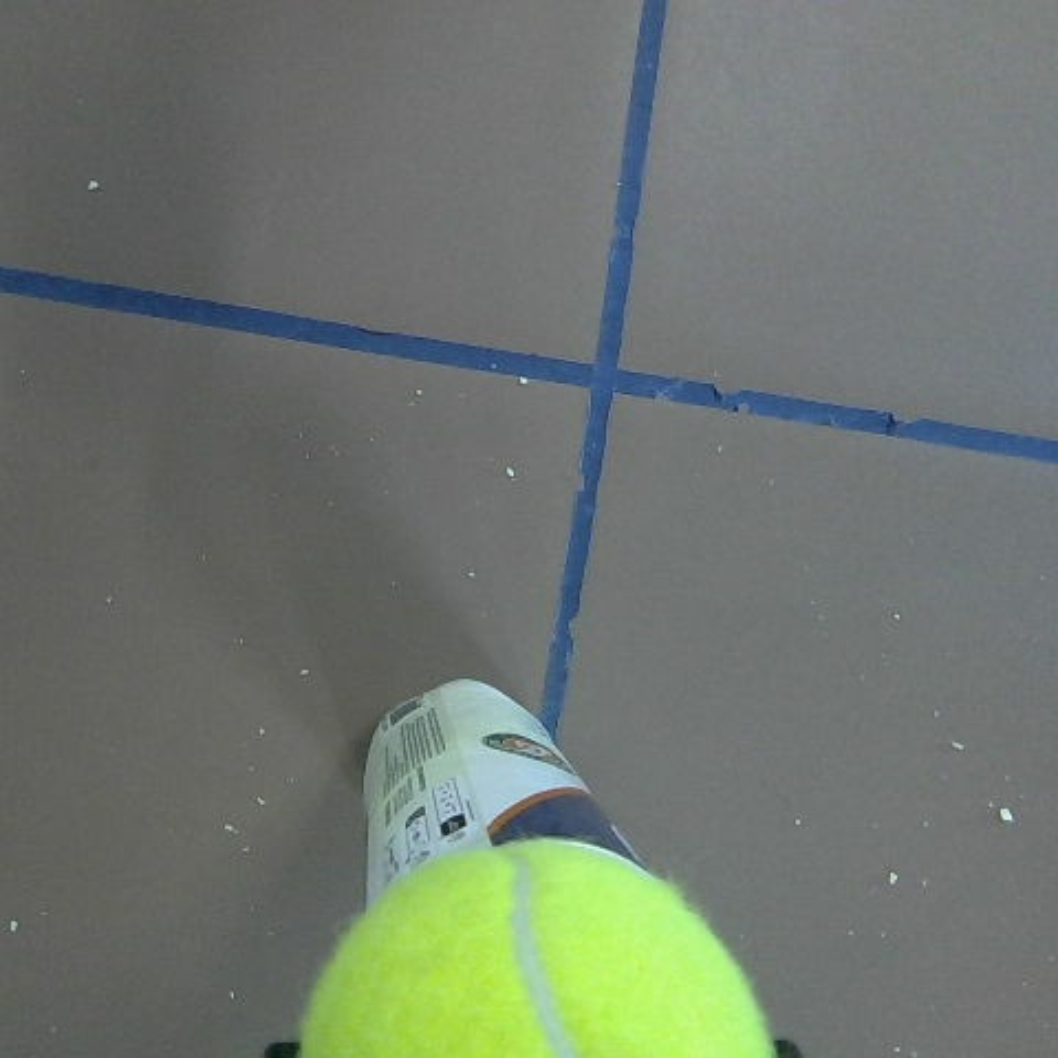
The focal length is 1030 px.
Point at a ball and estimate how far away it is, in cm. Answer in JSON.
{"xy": [525, 948], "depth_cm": 14.6}
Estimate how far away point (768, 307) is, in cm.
43.1
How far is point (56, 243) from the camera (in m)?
0.402
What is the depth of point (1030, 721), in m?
0.451
